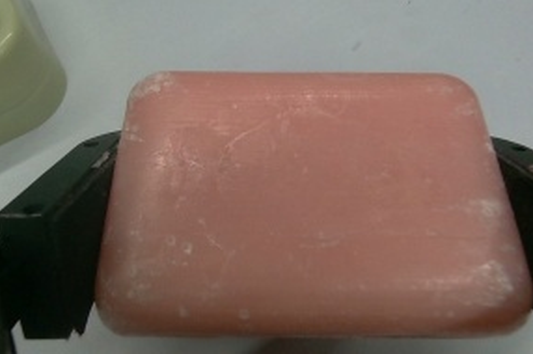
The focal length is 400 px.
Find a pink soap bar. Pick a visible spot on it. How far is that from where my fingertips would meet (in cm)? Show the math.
Where the fingertips would meet: at (293, 153), depth ~ 11.2 cm
Pink soap bar: at (310, 218), depth ~ 6.5 cm
Ahead = object depth - fingertip depth = 6.5 - 11.2 = -4.7 cm
Right of the fingertips ~ -0.2 cm
Down from the fingertips ~ 0.8 cm
Total distance = sqrt(ahead**2 + right**2 + down**2) = sqrt((-4.7)**2 + (-0.2)**2 + 0.8**2) = 4.8 cm
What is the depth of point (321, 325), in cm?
6.0
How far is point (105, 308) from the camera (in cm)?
6.3
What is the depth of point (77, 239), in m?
0.07
